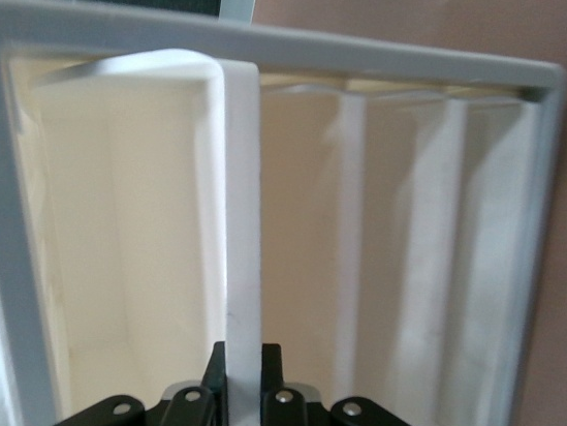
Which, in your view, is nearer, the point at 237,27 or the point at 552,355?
the point at 237,27

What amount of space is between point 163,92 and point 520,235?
22.6 centimetres

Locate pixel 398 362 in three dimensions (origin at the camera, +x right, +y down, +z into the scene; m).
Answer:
(0.073, 0.095, 0.252)

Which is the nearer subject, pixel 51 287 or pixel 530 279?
pixel 51 287

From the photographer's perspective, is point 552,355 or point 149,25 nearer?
point 149,25

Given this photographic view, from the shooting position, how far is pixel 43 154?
226 mm

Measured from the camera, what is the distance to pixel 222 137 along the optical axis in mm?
110

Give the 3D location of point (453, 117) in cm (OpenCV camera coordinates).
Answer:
(8.6, -4.8, 20.7)

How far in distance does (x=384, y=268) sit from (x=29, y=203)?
0.642 ft

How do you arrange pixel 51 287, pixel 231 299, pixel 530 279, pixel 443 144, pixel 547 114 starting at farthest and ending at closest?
pixel 530 279, pixel 547 114, pixel 443 144, pixel 51 287, pixel 231 299

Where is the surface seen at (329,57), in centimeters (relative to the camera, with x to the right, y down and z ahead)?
(1.8, -6.0, 15.7)

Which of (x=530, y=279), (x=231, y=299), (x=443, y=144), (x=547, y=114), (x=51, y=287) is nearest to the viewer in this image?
(x=231, y=299)

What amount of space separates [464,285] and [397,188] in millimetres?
99

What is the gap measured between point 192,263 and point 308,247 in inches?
3.17

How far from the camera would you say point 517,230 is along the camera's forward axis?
253mm

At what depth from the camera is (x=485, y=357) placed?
27.6 cm

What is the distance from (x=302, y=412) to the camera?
0.356 feet

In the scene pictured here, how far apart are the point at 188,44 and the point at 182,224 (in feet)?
0.414

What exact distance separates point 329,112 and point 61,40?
105mm

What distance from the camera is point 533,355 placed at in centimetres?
26.7

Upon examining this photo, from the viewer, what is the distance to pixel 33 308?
0.125 metres

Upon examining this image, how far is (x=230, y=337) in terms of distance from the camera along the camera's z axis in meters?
0.121

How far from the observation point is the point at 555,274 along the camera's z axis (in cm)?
25.4
